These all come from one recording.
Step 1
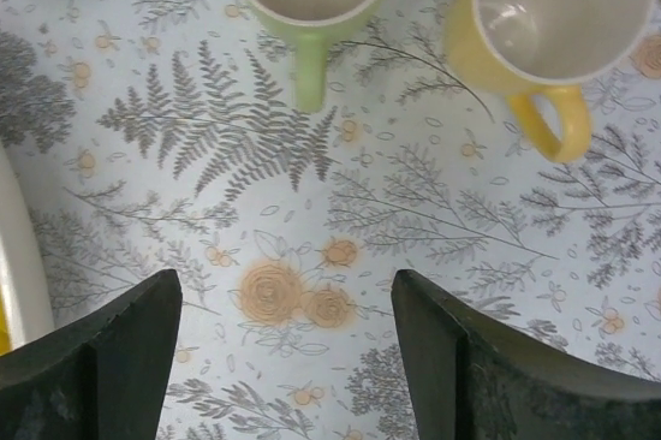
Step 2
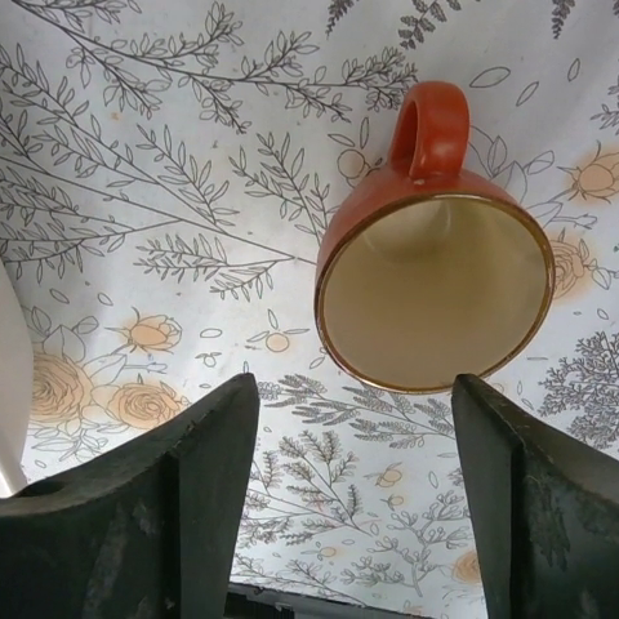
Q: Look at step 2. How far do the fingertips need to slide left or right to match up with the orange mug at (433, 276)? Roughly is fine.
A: right 24 millimeters
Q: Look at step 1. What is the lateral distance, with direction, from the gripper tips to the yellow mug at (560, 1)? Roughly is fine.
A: right 157 millimeters
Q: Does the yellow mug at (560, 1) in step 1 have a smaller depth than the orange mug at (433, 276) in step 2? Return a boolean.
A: false
